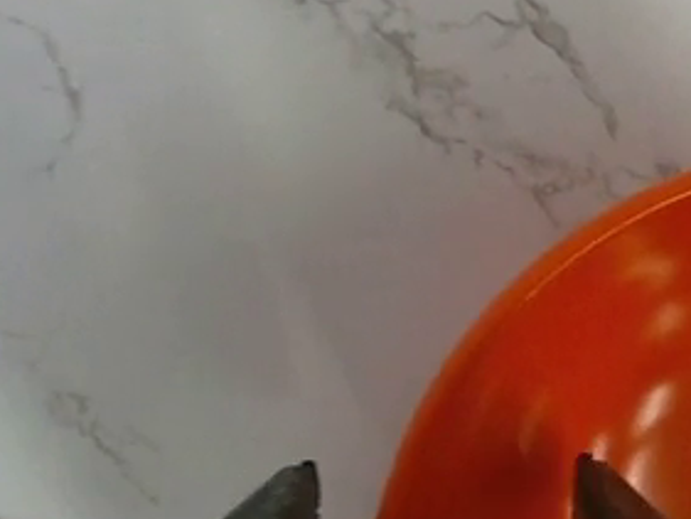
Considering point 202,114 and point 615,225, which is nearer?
point 615,225

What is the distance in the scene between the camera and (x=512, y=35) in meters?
0.158

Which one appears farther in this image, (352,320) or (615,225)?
(352,320)

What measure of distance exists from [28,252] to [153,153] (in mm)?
26

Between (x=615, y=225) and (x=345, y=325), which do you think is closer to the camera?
(x=615, y=225)

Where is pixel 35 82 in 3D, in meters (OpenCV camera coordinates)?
(-0.048, -0.027, 0.162)

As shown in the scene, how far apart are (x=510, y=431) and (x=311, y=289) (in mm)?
53

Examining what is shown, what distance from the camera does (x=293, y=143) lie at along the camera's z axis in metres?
0.161

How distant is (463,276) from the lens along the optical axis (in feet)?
0.531

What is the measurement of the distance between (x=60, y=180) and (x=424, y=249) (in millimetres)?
60

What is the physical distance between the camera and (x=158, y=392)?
0.166 meters

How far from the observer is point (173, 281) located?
0.164 m

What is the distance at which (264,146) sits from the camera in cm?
16.1

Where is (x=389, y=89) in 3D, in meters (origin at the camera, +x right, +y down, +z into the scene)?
(0.008, -0.027, 0.160)

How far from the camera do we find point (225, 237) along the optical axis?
0.534ft

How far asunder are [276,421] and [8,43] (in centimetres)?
7.4

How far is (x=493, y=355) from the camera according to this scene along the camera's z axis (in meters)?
0.109

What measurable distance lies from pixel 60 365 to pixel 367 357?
0.168 feet

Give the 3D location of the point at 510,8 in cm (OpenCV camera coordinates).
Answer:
(2.7, -4.0, 15.8)

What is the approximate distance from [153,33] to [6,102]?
0.026m

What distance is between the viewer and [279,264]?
0.163 m
